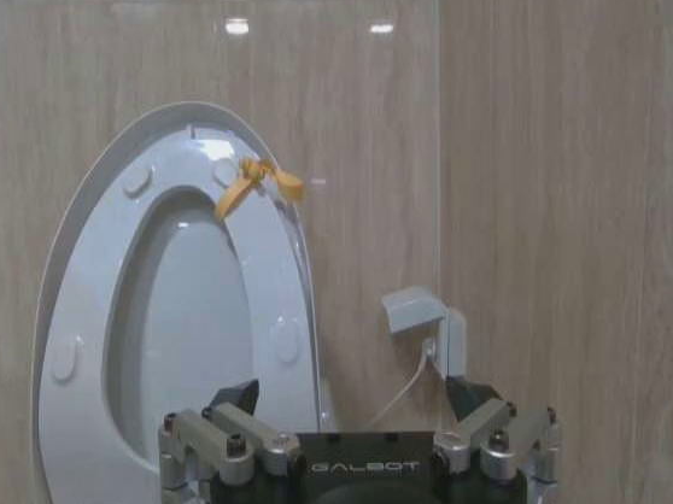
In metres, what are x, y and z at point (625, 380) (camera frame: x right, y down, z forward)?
(0.284, 0.095, 0.375)

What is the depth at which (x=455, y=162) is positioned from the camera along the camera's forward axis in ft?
2.681

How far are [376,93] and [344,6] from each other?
0.522 ft

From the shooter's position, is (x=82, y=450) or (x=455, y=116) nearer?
(x=82, y=450)

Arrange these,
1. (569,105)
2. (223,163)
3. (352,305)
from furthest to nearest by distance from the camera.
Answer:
(352,305), (223,163), (569,105)

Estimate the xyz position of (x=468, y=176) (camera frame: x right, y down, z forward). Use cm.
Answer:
(25.4, -10.9, 75.3)

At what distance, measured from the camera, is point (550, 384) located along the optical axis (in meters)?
0.492

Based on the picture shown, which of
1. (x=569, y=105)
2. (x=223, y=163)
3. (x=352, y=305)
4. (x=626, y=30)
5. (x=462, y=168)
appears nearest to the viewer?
(x=626, y=30)

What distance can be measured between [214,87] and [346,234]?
0.389 m

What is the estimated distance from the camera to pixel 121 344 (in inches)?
23.10

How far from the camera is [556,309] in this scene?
479 mm

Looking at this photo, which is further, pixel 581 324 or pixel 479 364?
pixel 479 364

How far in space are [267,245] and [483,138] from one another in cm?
40.1

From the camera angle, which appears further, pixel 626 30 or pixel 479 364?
pixel 479 364

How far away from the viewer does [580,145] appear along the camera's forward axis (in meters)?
0.442

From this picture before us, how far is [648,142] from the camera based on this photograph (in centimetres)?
35.5

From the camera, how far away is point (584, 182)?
1.426 ft

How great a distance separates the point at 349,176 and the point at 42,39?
2.299 ft

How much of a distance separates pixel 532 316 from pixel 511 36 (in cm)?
31.6

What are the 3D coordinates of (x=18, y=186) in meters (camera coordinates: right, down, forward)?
(-0.711, -0.110, 0.872)

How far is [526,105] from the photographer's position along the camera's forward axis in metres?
0.554

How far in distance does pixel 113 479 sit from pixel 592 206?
0.647m

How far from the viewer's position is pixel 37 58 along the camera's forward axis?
0.856 meters
